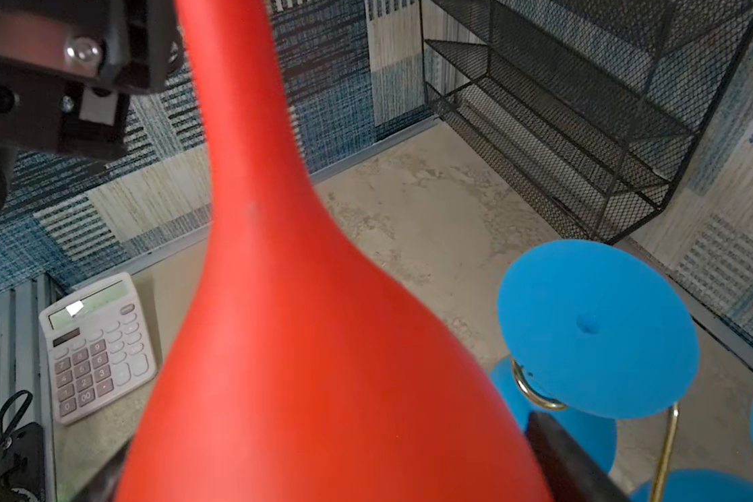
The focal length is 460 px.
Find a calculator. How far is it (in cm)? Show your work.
Position in the image: (96, 324)
Endpoints: (76, 290), (111, 402)
Span in the image = sqrt((111 - 76)^2 + (402 - 290)^2) = 117 px
Real span: about 15.2 cm
Distance from the camera = focal length * real span / span in the image = 460 * 15.2 / 117 = 59.8 cm
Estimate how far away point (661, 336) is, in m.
0.181
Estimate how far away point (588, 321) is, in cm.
19.2
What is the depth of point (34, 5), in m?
0.094
